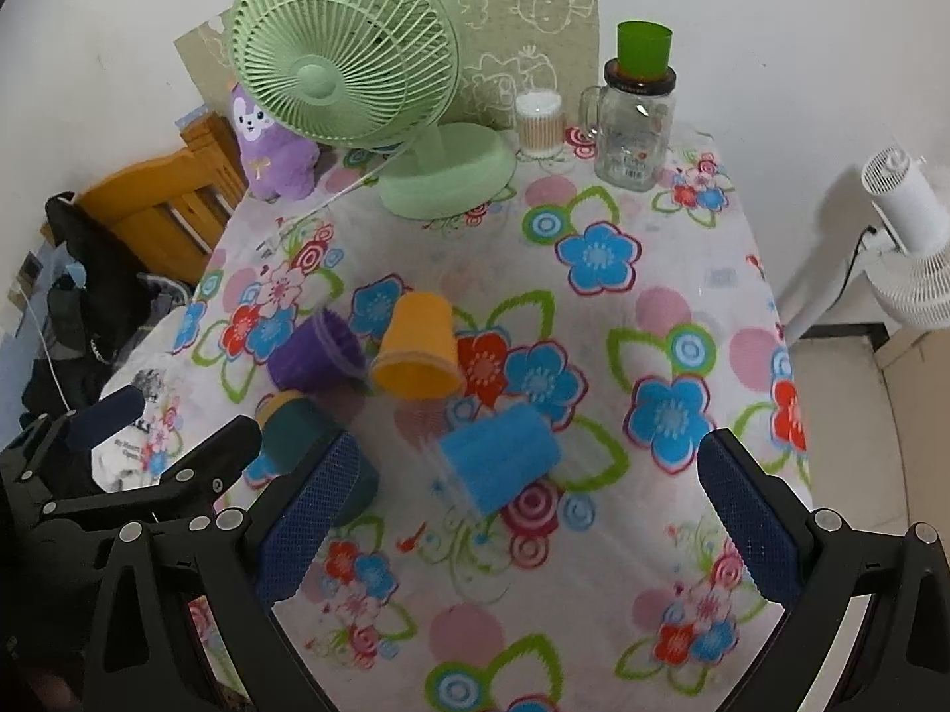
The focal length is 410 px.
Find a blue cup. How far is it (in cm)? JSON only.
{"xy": [498, 455], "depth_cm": 25.4}
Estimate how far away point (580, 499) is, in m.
0.29
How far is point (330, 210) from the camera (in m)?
0.48
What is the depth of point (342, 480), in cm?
9.7
